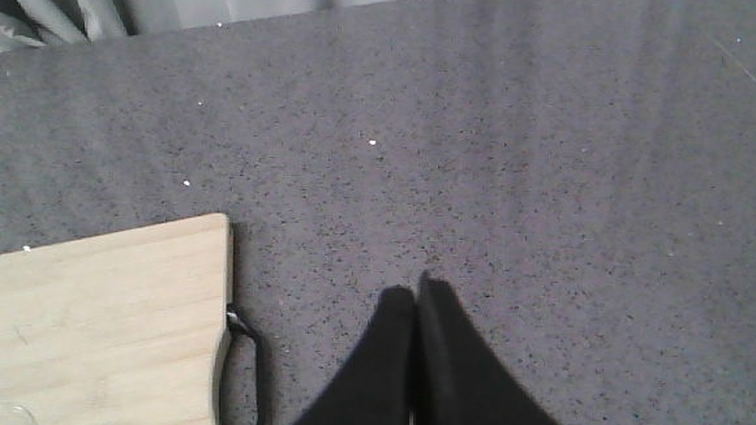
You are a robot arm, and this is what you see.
fingertips—the wooden board at (114, 317) distance in m? Format: JSON
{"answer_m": 0.35}
What lateral correction lines the TCP up with the black handle at (239, 326) in m? Format: JSON Positive means right.
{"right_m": -0.11}
By how much should the gripper move forward to bring its tips level with the black handle at (239, 326) in m? Format: JSON
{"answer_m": 0.24}
